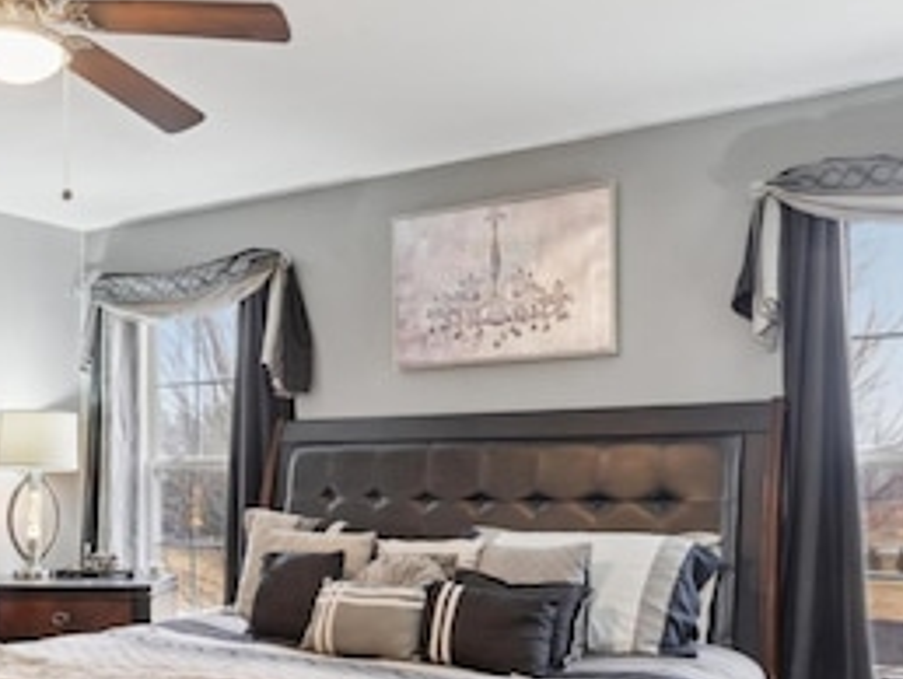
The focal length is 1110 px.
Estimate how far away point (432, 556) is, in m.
3.629
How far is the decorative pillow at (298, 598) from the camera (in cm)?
365.4
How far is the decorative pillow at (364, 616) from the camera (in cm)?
332.8
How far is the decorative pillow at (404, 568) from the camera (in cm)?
357.0
